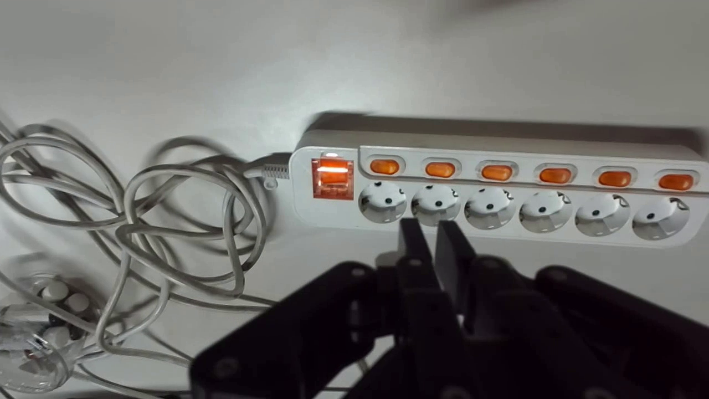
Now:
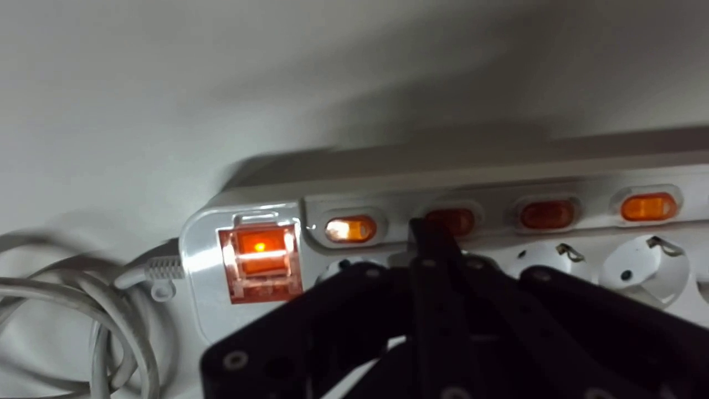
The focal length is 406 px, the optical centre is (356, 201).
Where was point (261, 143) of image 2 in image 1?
[336, 103]
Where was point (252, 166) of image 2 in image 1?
[326, 116]
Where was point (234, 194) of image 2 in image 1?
[318, 136]
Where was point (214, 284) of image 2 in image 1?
[305, 186]
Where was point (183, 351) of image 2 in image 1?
[278, 217]
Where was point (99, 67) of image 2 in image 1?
[243, 46]
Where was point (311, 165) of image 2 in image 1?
[365, 120]
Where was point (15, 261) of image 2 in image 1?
[182, 153]
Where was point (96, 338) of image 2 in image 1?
[227, 203]
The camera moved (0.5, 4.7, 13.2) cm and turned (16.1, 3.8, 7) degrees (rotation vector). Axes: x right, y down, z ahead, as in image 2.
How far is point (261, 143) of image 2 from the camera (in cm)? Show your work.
Match in image 1: (336, 103)
Lens distortion: small
With the camera's turn undone = (336, 103) rotated by (-16.1, -3.8, -7) degrees = (305, 223)
Parallax in y = 223 - 143 = 80 px
Pixels from centre = 223 - 201 = 22 px
Depth = (focal length × move down - pixels from centre × move ahead) / parallax = (406 × 4.7 - 22 × 13.2) / 80 = (1908.2 - 290.4) / 80 = 1617.8 / 80 = 20.2 cm
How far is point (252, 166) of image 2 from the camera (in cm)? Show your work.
Match in image 1: (326, 116)
Lens distortion: small
With the camera's turn undone = (326, 116) rotated by (-16.1, -3.8, -7) degrees = (296, 237)
Parallax in y = 237 - 166 = 71 px
Pixels from centre = 237 - 201 = 36 px
Depth = (focal length × move down - pixels from centre × move ahead) / parallax = (406 × 4.7 - 36 × 13.2) / 71 = (1908.2 - 475.2) / 71 = 1433 / 71 = 20.2 cm
